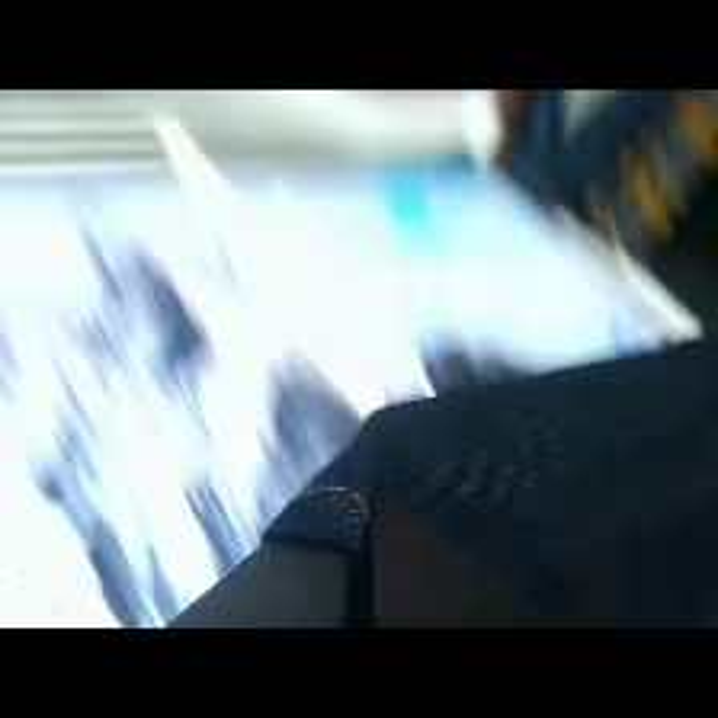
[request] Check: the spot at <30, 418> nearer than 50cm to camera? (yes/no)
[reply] no
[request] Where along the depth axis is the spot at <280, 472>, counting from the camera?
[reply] Approximately 63.2cm.
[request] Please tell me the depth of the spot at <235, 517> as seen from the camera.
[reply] About 58.8cm from the camera.
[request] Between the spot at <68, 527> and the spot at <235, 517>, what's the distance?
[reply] It comes to 12.1cm.
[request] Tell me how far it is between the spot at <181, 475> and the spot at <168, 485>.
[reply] About 1.4cm.
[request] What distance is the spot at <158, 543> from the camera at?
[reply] Looks like 55.2cm.
